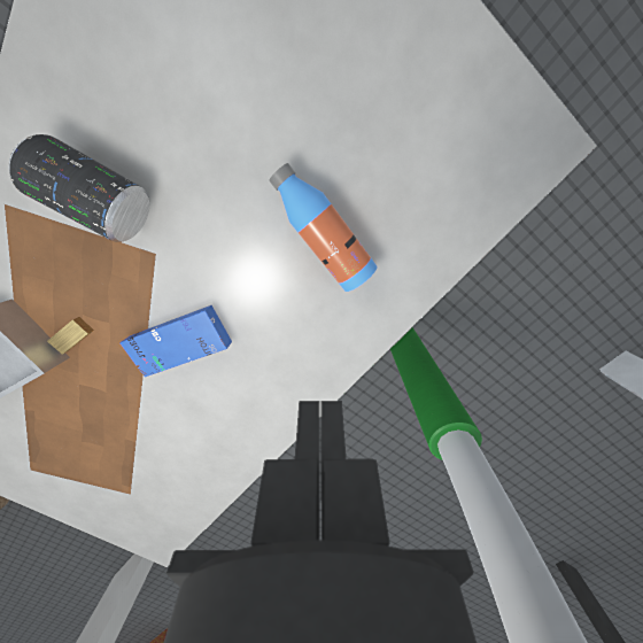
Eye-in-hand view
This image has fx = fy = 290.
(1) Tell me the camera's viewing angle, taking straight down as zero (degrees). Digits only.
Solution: 23
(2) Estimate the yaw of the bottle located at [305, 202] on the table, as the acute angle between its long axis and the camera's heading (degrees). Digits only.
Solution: 43
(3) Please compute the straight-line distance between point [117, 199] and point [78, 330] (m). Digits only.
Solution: 0.244
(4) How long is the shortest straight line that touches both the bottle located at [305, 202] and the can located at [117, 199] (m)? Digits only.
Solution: 0.153
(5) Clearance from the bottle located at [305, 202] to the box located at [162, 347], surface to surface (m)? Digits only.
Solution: 0.173
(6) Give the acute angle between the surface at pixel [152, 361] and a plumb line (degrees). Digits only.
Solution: 90
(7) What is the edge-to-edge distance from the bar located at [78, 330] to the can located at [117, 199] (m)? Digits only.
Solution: 0.165
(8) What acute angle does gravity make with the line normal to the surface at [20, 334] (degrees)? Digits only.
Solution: 90
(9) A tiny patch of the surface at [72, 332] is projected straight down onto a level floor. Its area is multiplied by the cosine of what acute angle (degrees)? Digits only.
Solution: 0
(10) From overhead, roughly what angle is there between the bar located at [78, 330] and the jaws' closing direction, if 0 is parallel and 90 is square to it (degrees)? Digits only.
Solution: 35
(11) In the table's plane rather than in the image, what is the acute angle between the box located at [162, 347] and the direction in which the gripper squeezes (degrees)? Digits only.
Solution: 21
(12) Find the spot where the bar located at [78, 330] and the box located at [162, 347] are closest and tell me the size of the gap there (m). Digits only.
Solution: 0.056
